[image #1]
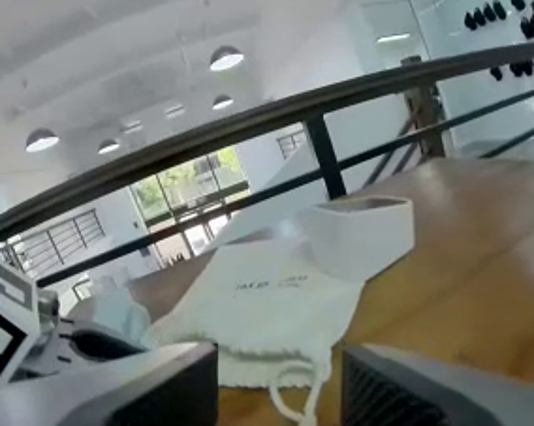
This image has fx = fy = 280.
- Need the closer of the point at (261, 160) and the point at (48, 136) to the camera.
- the point at (48, 136)
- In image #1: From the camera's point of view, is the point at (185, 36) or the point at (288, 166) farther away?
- the point at (185, 36)
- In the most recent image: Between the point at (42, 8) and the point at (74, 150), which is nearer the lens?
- the point at (42, 8)
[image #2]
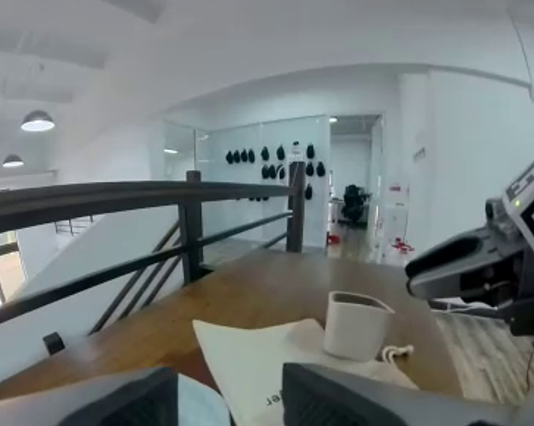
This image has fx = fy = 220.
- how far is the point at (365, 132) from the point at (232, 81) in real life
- roughly 4.93 metres
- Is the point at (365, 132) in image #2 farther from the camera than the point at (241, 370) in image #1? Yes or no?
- yes
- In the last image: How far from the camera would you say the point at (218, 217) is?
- roughly 4.86 metres
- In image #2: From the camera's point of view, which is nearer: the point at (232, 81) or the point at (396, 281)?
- the point at (396, 281)
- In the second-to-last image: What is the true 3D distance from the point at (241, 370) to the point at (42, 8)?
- roughly 4.62 metres
